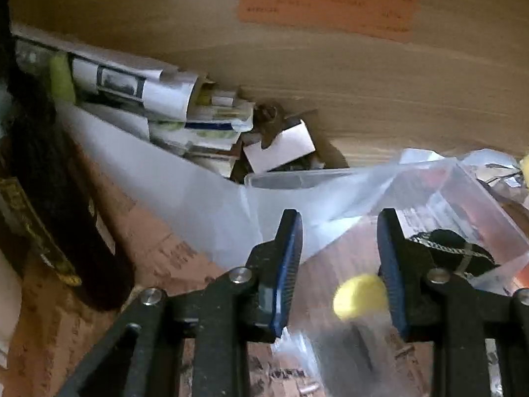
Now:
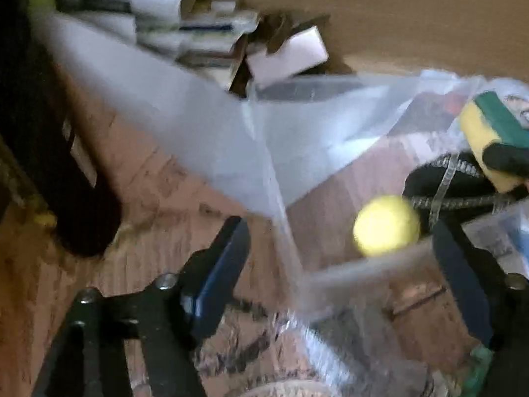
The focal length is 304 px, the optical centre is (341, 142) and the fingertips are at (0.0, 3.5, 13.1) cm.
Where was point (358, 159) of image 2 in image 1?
[341, 237]
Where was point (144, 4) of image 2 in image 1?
[155, 106]
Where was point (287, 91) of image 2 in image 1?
[279, 178]
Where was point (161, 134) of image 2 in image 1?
[171, 215]
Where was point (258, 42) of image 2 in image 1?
[254, 133]
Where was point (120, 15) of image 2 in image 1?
[134, 111]
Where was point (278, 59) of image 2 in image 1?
[271, 150]
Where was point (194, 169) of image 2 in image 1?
[199, 246]
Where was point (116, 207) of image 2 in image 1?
[131, 272]
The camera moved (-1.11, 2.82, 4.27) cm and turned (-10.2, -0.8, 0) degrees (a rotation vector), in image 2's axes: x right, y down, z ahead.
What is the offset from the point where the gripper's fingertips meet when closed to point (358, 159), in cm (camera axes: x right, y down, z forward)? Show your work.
Same point in image 1: (341, 237)
Lens distortion: too large to triangulate
Estimated depth ≈ 29.8 cm
Right of the camera = (x - centre x) · depth / focal length = (358 - 341) · 29.8 / 304 = 1.7 cm
Down from the camera = (y - centre y) · depth / focal length = (159 - 142) · 29.8 / 304 = 1.7 cm
From the fingertips = (right, down, depth) - fingertips = (1.7, 1.7, 29.8) - (0.0, 3.5, 13.1) = (1.7, -1.8, 16.7) cm
Is that point where the fingertips would close? no
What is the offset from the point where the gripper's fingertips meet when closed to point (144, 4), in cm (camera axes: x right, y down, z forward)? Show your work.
Same point in image 1: (155, 106)
Lens distortion: too large to triangulate
Estimated depth ≈ 16.0 cm
Right of the camera ≈ -13.5 cm
Down from the camera ≈ -9.5 cm
From the fingertips = (right, down, depth) - fingertips = (-13.5, -9.5, 16.0) - (0.0, 3.5, 13.1) = (-13.5, -13.0, 2.9) cm
Is that point where the fingertips would close? no
